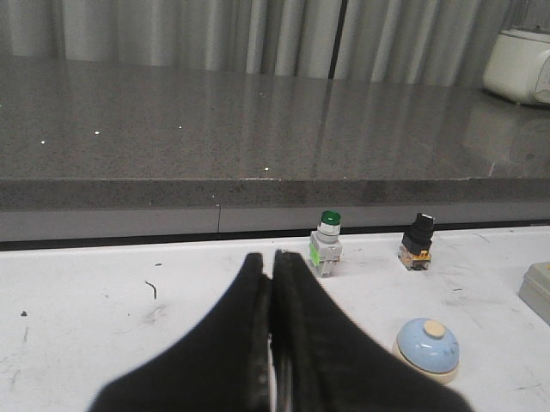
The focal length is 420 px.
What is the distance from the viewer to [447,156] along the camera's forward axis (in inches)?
27.65

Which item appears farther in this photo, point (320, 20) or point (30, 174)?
point (320, 20)

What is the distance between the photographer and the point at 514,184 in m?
0.66

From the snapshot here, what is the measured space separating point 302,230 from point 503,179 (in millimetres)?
317

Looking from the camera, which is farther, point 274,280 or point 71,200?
point 71,200

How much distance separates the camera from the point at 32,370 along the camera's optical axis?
1.205 ft

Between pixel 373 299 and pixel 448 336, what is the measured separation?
10.4 centimetres

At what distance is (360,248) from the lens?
23.54 inches

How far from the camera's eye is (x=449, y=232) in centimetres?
67.1

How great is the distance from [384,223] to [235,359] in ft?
1.98

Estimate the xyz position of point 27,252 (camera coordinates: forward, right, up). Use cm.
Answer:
(50.7, -29.6, -7.9)

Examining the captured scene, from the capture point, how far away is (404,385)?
0.06 metres

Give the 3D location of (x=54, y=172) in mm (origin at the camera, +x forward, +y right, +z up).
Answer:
(496, -258, 17)

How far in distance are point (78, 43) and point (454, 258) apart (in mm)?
921

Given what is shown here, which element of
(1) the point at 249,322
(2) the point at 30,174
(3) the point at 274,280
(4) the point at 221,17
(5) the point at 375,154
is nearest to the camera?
(1) the point at 249,322

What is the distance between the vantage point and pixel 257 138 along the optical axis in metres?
0.68

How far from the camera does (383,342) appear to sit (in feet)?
1.46

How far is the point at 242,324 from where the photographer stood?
0.08m

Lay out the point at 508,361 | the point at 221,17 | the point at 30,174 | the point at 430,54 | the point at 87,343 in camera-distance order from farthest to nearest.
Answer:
the point at 430,54 > the point at 221,17 > the point at 30,174 > the point at 508,361 > the point at 87,343

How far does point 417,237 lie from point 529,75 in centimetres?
78.6

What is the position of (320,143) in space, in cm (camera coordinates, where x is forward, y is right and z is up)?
(69.0, 7.3, 7.1)

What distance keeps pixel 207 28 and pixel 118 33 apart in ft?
0.71

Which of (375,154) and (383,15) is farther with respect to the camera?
(383,15)
